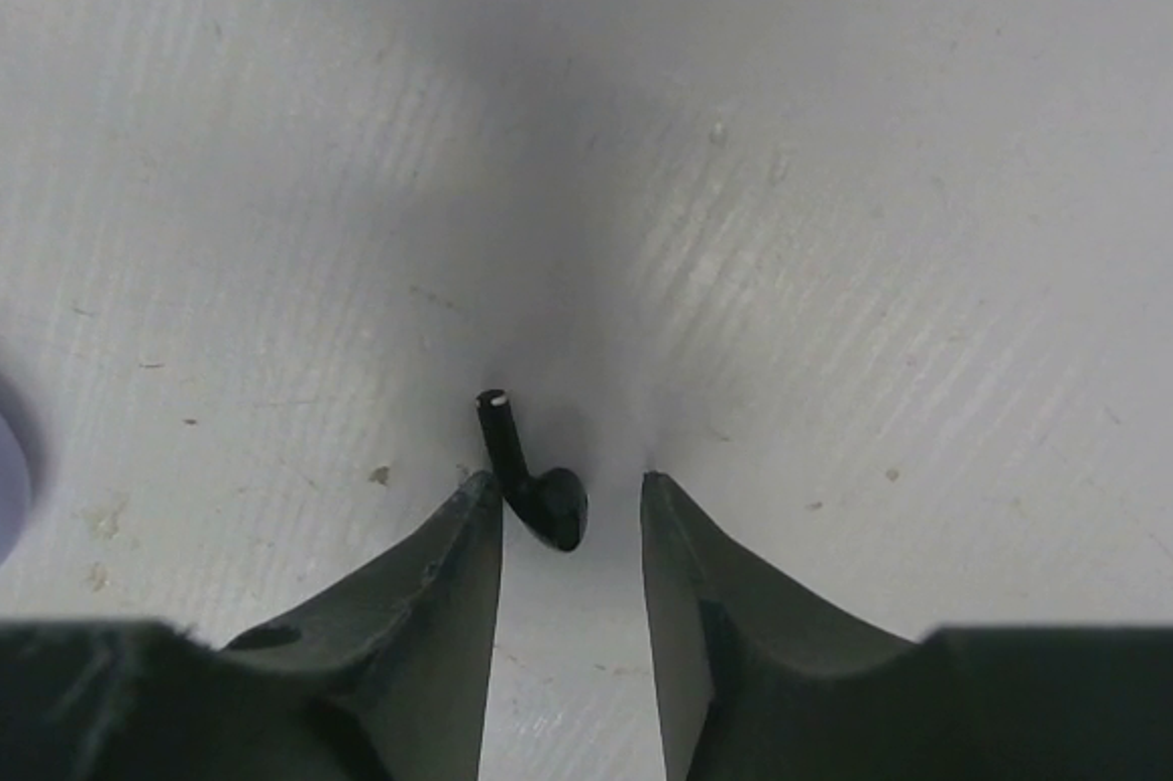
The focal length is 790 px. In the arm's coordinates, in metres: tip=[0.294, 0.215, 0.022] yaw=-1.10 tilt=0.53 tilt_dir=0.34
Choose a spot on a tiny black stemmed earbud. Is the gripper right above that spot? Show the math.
Tiny black stemmed earbud: pixel (542, 491)
Spot straight below the gripper: (572, 485)
Gap right in the picture: about -0.005 m
Gap up in the picture: about -0.002 m
Picture right, in the arm's axes = (cos(yaw), sin(yaw)) = (cos(-1.10), sin(-1.10)) = (0.454, -0.891)
Picture up, in the arm's axes = (-sin(yaw), cos(yaw)) = (0.891, 0.454)
Move = gap right * picture right + gap up * picture up = -0.005 * (0.454, -0.891) + (-0.002) * (0.891, 0.454) = (-0.004, 0.004) m
Target = tip + move = (0.294, 0.215) + (-0.004, 0.004) = (0.290, 0.219) m
Distance to move = sqrt((-0.004)^2 + 0.004^2) = 0.006 m
Lined up (within 0.02 m)? 0.006 < 0.02, so yes
